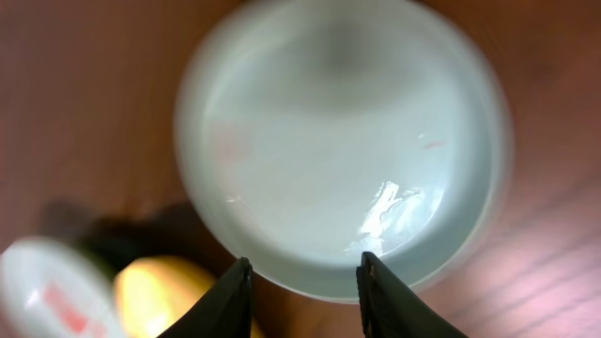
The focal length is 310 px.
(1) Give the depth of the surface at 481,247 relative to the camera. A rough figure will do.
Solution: 18 centimetres.
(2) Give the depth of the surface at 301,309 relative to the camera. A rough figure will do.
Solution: 24 centimetres.
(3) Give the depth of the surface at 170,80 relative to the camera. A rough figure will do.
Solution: 26 centimetres.
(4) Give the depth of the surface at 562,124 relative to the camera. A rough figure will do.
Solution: 15 centimetres.
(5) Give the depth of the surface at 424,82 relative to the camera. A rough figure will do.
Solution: 17 centimetres.
